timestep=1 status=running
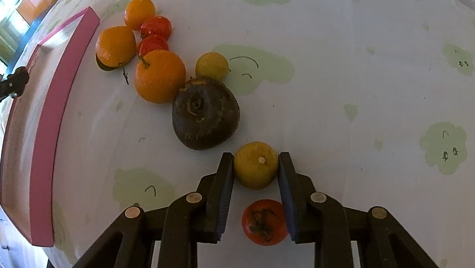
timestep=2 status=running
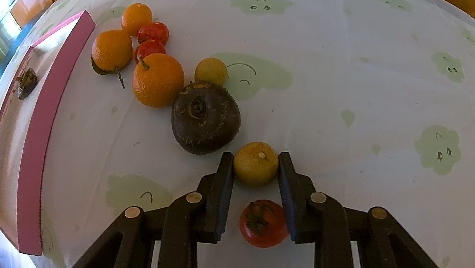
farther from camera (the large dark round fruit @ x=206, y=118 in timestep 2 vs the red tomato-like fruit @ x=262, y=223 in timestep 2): The large dark round fruit.
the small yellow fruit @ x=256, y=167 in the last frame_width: 1.0 inches.
